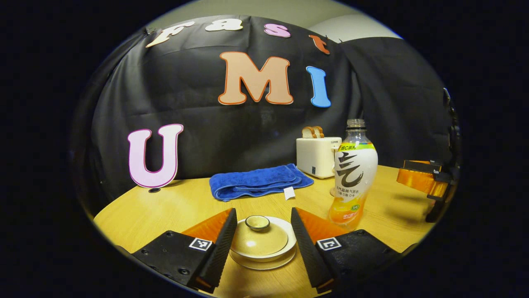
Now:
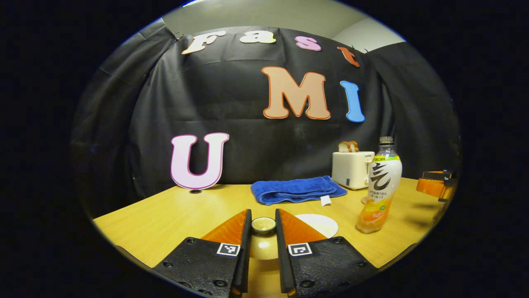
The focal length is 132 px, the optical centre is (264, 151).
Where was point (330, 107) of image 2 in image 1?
[293, 92]
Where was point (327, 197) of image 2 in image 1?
[291, 188]
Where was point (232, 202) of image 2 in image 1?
[191, 199]
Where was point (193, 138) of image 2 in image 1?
[148, 132]
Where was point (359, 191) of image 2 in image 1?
[327, 180]
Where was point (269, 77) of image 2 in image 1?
[227, 62]
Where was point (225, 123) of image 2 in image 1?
[179, 113]
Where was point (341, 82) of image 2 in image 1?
[307, 68]
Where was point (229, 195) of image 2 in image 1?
[188, 191]
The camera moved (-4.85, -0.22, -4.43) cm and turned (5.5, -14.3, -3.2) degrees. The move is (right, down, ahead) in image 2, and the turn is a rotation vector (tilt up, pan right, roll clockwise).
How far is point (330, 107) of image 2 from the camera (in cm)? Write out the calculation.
Same point in image 1: (293, 92)
Lens distortion: too large to triangulate
Estimated depth ≈ 66.9 cm
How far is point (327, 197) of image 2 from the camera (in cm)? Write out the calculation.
Same point in image 1: (291, 188)
Lens distortion: too large to triangulate
Estimated depth ≈ 41.6 cm
